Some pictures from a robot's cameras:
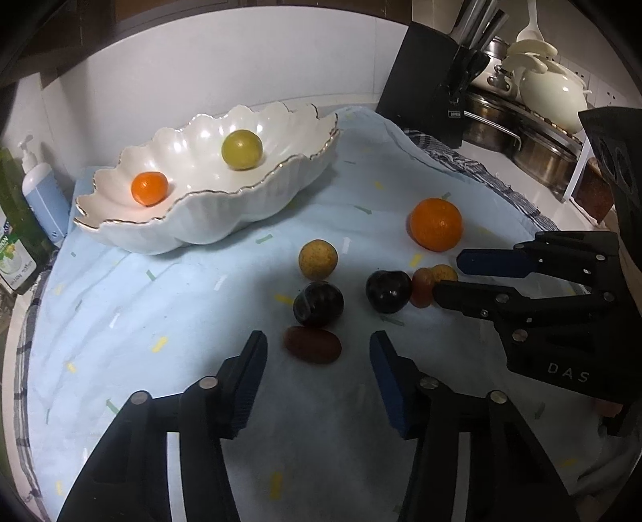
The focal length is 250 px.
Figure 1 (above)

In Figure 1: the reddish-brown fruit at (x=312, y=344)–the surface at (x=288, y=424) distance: 4 cm
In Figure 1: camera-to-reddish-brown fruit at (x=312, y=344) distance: 12 cm
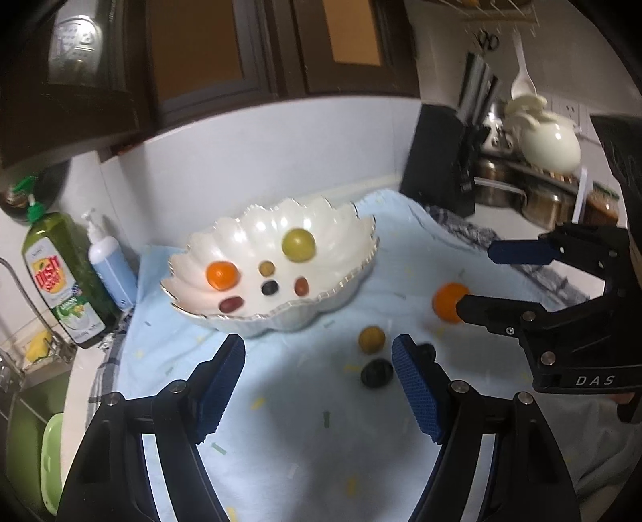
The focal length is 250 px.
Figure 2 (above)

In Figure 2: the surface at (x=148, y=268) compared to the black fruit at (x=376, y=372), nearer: the black fruit at (x=376, y=372)
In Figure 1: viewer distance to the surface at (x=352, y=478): 9 cm
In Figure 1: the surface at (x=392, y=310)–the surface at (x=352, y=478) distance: 10 cm
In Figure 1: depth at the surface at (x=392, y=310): 14 cm
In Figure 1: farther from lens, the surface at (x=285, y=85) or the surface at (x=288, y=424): the surface at (x=285, y=85)
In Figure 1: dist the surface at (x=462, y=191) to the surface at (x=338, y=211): 15 cm
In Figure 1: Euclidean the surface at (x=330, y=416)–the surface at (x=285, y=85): 45 cm
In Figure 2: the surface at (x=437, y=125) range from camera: 35 cm
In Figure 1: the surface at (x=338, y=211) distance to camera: 21 cm
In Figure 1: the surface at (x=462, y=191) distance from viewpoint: 23 cm
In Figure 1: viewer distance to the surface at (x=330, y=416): 11 cm
